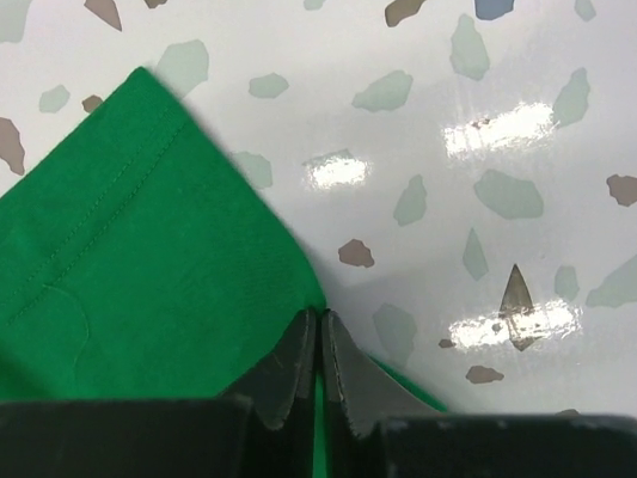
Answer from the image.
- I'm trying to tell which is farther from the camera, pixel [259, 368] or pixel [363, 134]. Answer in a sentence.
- I think pixel [363, 134].
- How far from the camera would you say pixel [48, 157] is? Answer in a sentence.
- The depth is 15.3 centimeters.
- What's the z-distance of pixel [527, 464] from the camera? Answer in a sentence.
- That's 3.0 centimeters.
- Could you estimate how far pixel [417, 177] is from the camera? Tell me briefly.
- Looks like 13.9 centimeters.
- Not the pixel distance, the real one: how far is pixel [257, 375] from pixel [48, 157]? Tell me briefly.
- ~11.2 centimeters
